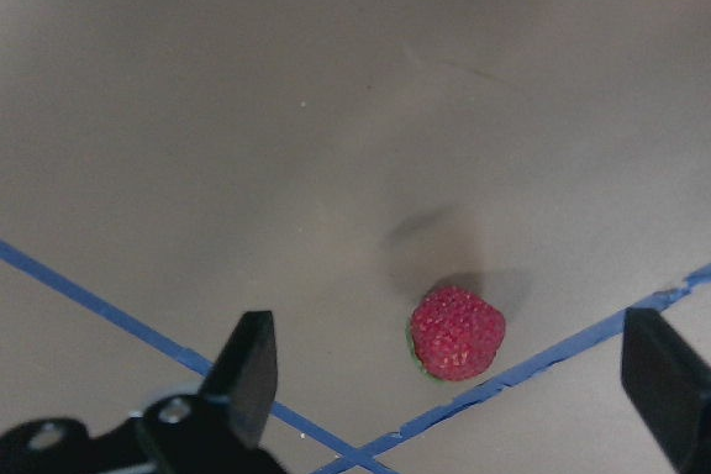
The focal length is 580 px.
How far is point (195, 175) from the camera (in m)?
0.19
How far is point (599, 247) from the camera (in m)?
0.19
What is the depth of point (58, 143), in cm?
18.5
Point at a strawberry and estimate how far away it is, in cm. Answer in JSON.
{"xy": [457, 328], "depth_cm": 18.7}
